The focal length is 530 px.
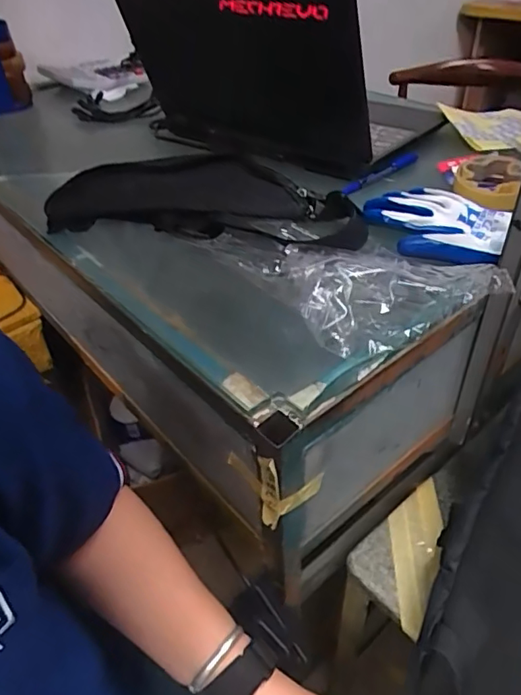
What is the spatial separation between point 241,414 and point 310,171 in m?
0.40

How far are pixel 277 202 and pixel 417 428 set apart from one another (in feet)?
0.90

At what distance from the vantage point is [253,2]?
53.9 cm

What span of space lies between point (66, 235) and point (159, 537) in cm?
34.1

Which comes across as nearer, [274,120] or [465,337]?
[465,337]

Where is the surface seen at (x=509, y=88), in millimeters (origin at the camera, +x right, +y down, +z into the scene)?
(594, -617, 1254)

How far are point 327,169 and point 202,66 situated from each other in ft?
0.72

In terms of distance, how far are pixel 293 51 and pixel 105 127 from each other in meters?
0.40

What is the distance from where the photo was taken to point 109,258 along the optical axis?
21.51 inches

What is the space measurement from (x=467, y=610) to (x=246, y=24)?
628 millimetres

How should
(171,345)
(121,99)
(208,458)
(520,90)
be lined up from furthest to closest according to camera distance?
1. (520,90)
2. (121,99)
3. (208,458)
4. (171,345)

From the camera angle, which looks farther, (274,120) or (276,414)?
(274,120)

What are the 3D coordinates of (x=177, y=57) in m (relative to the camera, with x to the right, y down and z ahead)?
(-0.109, -0.382, 0.693)

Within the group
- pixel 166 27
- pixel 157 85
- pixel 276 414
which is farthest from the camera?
pixel 157 85

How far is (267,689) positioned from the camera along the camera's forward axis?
0.38 metres

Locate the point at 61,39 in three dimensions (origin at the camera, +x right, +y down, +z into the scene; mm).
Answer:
(-388, -598, 1021)

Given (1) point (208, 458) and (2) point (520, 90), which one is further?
(2) point (520, 90)

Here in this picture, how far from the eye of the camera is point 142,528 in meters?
0.41

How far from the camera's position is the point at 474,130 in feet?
2.44

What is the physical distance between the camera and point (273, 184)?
562 millimetres

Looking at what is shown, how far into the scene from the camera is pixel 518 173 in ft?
1.88

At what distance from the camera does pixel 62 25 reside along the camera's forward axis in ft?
3.28

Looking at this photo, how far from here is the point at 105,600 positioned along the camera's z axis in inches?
15.90
